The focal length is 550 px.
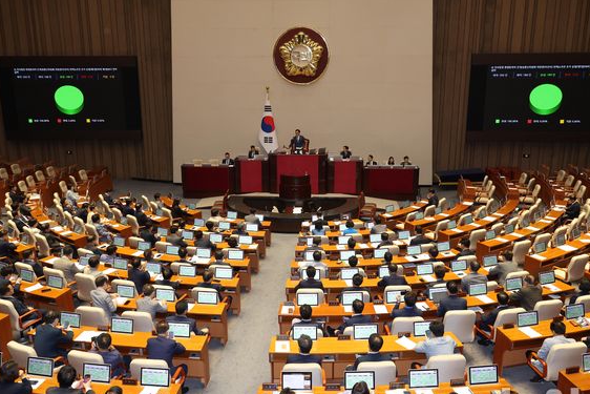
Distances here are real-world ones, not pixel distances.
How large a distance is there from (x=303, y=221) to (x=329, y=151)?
6.75m

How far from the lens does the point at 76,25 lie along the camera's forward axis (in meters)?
23.0

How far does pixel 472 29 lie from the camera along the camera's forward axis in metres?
21.7

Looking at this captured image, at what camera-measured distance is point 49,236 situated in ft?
43.3

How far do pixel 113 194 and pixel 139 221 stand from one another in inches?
309

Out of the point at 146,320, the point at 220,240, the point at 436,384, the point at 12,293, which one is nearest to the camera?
the point at 436,384

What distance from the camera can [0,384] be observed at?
653 cm

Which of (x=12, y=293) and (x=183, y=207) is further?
(x=183, y=207)

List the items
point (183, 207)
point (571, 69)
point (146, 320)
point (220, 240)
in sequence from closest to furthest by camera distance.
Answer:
point (146, 320)
point (220, 240)
point (183, 207)
point (571, 69)

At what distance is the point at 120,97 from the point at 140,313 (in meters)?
16.6

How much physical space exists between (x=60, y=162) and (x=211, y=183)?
8276mm

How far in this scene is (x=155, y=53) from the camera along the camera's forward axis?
22.9 meters

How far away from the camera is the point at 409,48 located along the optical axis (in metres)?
21.3

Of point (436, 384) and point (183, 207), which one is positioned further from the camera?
point (183, 207)

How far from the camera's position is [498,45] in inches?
853

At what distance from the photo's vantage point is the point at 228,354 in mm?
9297

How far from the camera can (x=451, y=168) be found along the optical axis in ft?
75.4

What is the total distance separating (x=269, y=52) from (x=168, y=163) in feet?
21.8

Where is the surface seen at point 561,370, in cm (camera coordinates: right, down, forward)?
(358, 233, 731)

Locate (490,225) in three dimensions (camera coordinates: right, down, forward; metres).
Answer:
(5.29, 0.77, 14.70)

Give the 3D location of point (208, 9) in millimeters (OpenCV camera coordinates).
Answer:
(-3394, -7331, 21531)

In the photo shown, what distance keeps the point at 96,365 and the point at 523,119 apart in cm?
1942

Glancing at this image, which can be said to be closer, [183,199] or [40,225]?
[40,225]
